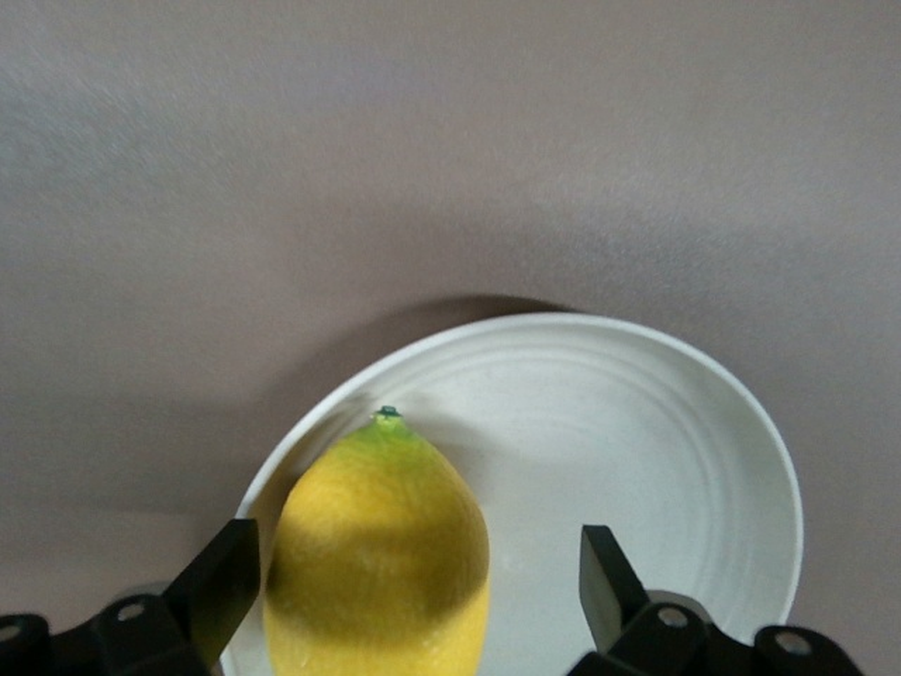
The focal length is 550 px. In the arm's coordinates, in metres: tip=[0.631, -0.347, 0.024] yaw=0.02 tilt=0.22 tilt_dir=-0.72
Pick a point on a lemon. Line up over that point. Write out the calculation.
Lemon: pixel (376, 585)
Where the gripper would land: (420, 550)
Error right in the image ~ -0.014 m
Error up in the image ~ 0.015 m, after correcting for the viewing angle (in raw pixels, the point is below the landing spot)
Image right, in the arm's axes = (cos(yaw), sin(yaw)) = (cos(0.02), sin(0.02)) = (1.000, 0.020)
Image up, in the arm's axes = (-sin(yaw), cos(yaw)) = (-0.020, 1.000)
Move = error right * image right + error up * image up = -0.014 * (1.000, 0.020) + 0.015 * (-0.020, 1.000) = (-0.014, 0.015) m
Target = tip + move = (0.631, -0.347) + (-0.014, 0.015) = (0.617, -0.332) m
Length of the move = sqrt((-0.014)**2 + 0.015**2) = 0.021 m
Already lined up (within 0.02 m)? 0.021 >= 0.02, so no
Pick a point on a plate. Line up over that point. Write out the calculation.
Plate: pixel (573, 421)
Where the gripper would land: (420, 550)
Error right in the image ~ 0.056 m
Error up in the image ~ 0.028 m
Image right, in the arm's axes = (cos(yaw), sin(yaw)) = (cos(0.02), sin(0.02)) = (1.000, 0.020)
Image up, in the arm's axes = (-sin(yaw), cos(yaw)) = (-0.020, 1.000)
Move = error right * image right + error up * image up = 0.056 * (1.000, 0.020) + 0.028 * (-0.020, 1.000) = (0.055, 0.029) m
Target = tip + move = (0.631, -0.347) + (0.055, 0.029) = (0.686, -0.318) m
Length of the move = sqrt(0.055**2 + 0.029**2) = 0.062 m
Already lined up (within 0.02 m)? 0.062 >= 0.02, so no
